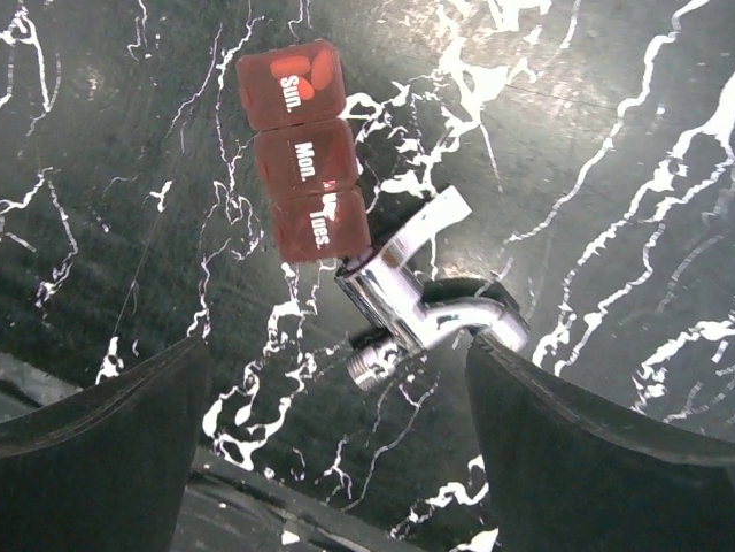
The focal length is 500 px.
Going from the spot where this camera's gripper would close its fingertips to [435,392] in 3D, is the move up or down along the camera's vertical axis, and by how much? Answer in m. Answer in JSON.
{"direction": "down", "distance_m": 0.041}

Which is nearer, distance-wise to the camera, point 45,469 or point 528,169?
point 45,469

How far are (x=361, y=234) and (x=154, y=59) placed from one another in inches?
4.62

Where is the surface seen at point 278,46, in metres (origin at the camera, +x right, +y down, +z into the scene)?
(-0.038, -0.096, 0.207)

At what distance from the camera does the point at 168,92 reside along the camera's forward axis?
0.707 feet

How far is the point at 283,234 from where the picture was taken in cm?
21.3

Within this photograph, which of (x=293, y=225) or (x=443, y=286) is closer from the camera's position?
(x=293, y=225)

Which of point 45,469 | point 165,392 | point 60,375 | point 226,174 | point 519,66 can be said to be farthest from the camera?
point 60,375

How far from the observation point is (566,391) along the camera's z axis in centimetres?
9.9

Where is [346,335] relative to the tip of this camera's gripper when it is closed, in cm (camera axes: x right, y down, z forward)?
(-0.2, 1.0, 10.6)

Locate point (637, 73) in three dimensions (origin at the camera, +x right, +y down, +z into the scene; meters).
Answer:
(0.108, -0.081, 0.205)

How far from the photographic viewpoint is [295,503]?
11.81 inches

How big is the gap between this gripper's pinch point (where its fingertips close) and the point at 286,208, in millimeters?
81

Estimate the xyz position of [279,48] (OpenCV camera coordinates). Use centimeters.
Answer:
(-3.7, -9.5, 20.7)

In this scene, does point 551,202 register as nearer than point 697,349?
Yes

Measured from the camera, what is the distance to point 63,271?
25.0 centimetres

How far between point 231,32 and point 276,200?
73 mm

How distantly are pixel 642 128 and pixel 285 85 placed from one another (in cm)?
14.8

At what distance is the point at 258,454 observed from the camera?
0.938 ft

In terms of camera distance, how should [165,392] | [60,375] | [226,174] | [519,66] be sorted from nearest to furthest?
1. [165,392]
2. [519,66]
3. [226,174]
4. [60,375]

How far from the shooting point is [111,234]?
0.790 feet

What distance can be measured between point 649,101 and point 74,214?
26.5 centimetres

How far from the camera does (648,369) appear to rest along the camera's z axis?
25.3 cm

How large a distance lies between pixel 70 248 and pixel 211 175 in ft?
0.286

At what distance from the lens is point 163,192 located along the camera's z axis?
232mm

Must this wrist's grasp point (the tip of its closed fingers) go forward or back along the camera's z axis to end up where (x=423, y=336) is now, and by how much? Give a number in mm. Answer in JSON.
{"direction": "forward", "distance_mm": 78}

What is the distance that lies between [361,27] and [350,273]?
0.101 meters
